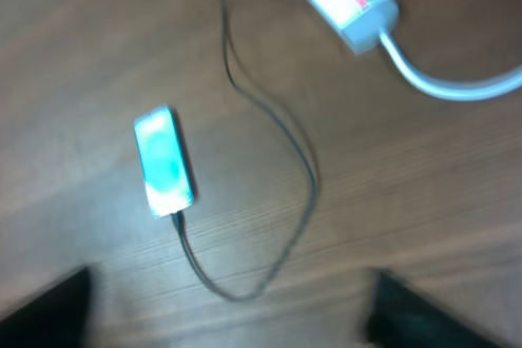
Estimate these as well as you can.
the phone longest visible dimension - 6.1 inches
